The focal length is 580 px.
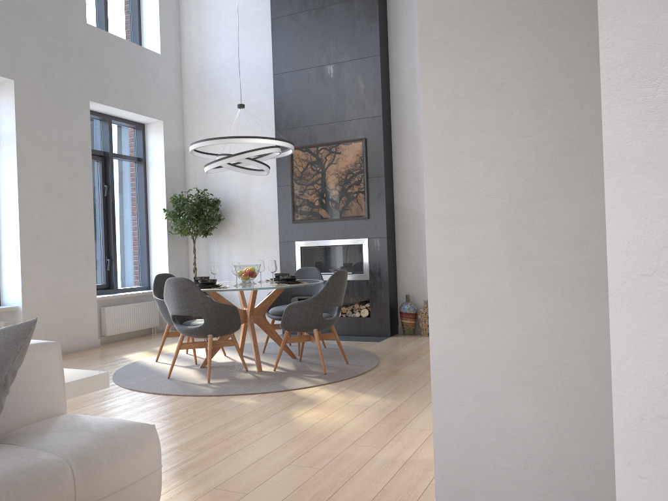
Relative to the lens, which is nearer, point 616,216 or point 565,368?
point 616,216

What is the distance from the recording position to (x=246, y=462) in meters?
2.95

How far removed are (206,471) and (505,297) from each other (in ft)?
5.68

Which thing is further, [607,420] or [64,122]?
[64,122]

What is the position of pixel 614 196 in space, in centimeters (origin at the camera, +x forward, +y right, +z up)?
(76, 37, 7)

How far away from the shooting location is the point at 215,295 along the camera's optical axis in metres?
5.49

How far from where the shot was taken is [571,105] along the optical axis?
6.41 ft

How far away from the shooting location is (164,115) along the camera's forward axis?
325 inches

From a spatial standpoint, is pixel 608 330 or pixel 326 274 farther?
pixel 326 274

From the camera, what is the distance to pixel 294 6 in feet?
24.5

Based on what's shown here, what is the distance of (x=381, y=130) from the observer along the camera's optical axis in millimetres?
6985

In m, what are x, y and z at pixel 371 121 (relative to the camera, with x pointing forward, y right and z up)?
(7.04, 0.46, 1.57)

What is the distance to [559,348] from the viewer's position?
1.98 metres

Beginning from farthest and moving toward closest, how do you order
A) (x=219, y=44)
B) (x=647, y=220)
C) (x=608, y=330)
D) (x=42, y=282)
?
1. (x=219, y=44)
2. (x=42, y=282)
3. (x=608, y=330)
4. (x=647, y=220)

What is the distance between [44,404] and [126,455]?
0.53 m

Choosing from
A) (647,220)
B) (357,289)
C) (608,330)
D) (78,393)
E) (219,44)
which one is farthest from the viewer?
(219,44)

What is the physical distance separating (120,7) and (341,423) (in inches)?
281

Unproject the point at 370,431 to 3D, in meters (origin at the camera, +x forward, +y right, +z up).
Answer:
(3.38, 0.22, -1.06)

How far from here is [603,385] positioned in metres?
1.93

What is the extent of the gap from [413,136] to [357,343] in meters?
2.63

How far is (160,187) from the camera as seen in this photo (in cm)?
826

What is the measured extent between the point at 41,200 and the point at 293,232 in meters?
2.94

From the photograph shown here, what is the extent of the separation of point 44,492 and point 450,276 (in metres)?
1.53
